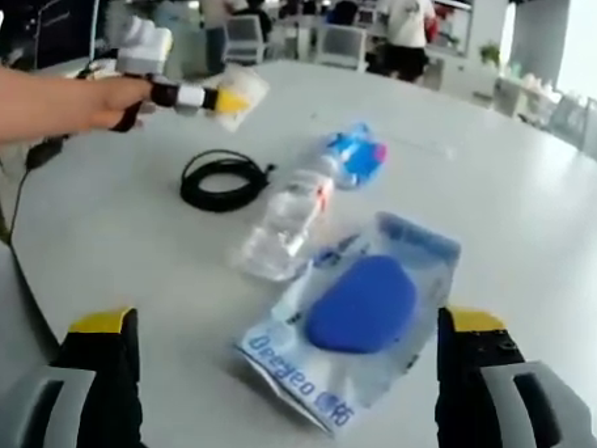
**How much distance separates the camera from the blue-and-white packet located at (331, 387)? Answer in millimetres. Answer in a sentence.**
From where the picture was taken, the blue-and-white packet located at (331, 387) is about 151mm away.

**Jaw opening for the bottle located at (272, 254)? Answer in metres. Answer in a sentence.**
The true width of the bottle located at (272, 254) is 0.050m.

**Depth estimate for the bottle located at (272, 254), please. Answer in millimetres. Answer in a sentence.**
From the viewpoint of this photo, the bottle located at (272, 254) is 247mm away.

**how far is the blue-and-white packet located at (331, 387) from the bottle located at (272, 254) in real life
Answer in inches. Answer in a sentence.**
The bottle located at (272, 254) and the blue-and-white packet located at (331, 387) sit about 5.1in from each other.

